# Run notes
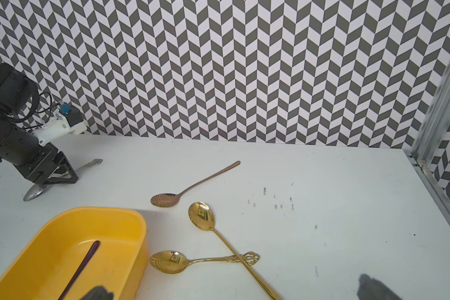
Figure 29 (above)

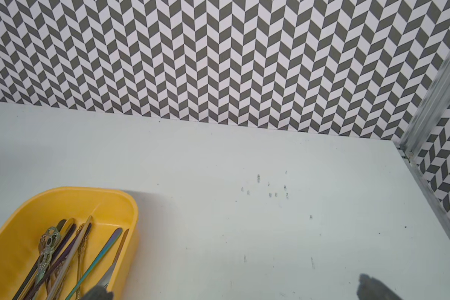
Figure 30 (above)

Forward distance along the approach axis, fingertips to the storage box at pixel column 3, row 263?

159 millimetres

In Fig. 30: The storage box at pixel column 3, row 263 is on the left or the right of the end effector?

Left

